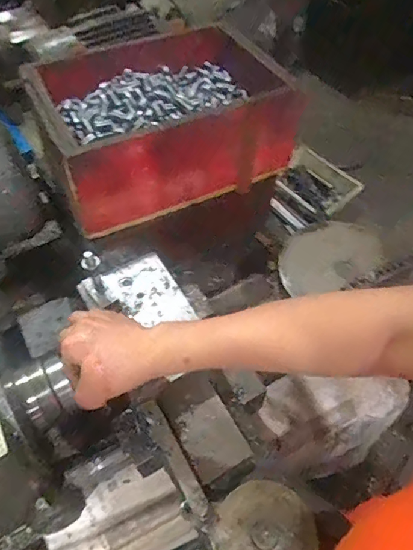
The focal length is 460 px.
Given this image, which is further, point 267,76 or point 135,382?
point 267,76

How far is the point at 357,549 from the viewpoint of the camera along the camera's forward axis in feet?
1.20

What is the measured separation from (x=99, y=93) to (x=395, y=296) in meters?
0.54

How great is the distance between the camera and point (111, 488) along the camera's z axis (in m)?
0.61

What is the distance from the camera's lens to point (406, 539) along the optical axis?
0.30 metres

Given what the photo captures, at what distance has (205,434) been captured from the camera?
1.730 ft

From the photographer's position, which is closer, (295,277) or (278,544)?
(278,544)

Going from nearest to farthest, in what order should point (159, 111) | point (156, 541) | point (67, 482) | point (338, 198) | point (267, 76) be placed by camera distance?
point (67, 482) → point (156, 541) → point (159, 111) → point (338, 198) → point (267, 76)

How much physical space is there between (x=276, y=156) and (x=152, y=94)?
0.706 ft

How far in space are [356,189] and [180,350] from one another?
0.67m

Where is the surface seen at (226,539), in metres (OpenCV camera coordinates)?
(0.019, 0.262, 0.460)

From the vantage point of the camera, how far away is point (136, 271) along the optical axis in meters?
0.61

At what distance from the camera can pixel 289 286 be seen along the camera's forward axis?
657mm

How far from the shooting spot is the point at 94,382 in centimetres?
41.9

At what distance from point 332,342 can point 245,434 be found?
0.754ft

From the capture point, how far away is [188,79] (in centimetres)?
73.8

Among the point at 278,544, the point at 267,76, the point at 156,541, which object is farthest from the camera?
the point at 267,76

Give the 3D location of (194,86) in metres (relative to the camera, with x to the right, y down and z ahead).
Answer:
(-0.019, -0.301, 0.736)

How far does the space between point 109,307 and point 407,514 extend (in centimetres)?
38.8

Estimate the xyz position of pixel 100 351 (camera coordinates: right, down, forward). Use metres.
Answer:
(-0.096, 0.069, 0.417)

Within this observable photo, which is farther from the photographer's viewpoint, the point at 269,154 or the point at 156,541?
the point at 269,154

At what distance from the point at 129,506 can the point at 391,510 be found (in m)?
0.38

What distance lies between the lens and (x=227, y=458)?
51.5 centimetres
